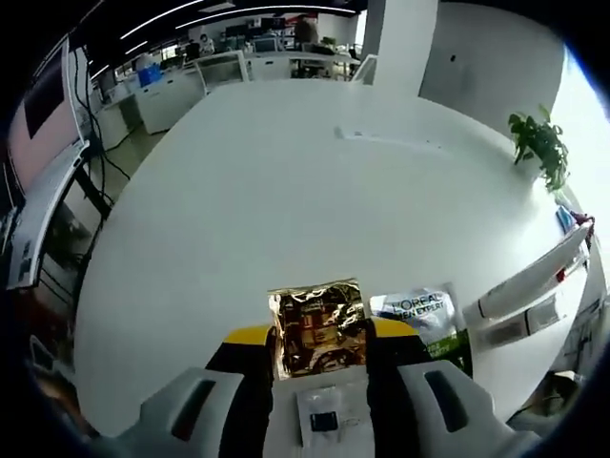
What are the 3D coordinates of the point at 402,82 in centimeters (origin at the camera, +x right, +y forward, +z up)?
(123.5, 192.5, 192.4)

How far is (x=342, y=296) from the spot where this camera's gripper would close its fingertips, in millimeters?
25

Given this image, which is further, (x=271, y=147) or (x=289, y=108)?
(x=289, y=108)

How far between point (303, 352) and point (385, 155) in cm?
35.7

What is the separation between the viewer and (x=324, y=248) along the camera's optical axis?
0.222m

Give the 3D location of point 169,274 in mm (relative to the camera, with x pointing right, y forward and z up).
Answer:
(-164, 190, -54)

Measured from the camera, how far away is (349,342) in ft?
0.351

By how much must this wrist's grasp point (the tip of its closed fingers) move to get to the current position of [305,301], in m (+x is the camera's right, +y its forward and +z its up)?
(0.000, -0.003, 0.005)

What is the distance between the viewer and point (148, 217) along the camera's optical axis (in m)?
0.238

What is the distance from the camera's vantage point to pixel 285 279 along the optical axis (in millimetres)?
199

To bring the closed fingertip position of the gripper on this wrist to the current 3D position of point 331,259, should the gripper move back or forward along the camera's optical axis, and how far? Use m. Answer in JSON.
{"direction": "forward", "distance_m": 0.091}

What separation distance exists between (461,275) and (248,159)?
1.216ft

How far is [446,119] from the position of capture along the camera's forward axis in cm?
59.5

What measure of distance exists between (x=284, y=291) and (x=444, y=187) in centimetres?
34.4

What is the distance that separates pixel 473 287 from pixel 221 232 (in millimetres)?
334

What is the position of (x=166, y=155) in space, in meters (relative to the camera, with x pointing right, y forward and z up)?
(-0.314, 0.340, 0.161)

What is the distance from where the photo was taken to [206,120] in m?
0.436

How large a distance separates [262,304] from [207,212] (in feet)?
0.485

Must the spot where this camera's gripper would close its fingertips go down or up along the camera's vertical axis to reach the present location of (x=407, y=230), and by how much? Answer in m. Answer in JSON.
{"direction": "up", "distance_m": 0.048}

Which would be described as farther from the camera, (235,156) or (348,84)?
(348,84)

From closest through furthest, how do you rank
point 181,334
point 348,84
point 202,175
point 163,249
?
point 181,334, point 163,249, point 202,175, point 348,84

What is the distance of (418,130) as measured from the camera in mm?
458

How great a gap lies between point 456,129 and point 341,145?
57.5 centimetres

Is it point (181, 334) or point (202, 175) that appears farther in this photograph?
point (202, 175)

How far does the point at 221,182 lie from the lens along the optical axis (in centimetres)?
28.3

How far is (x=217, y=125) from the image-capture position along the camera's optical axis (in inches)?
16.21

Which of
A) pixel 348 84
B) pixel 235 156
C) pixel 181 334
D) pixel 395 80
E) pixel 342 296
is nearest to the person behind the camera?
pixel 342 296
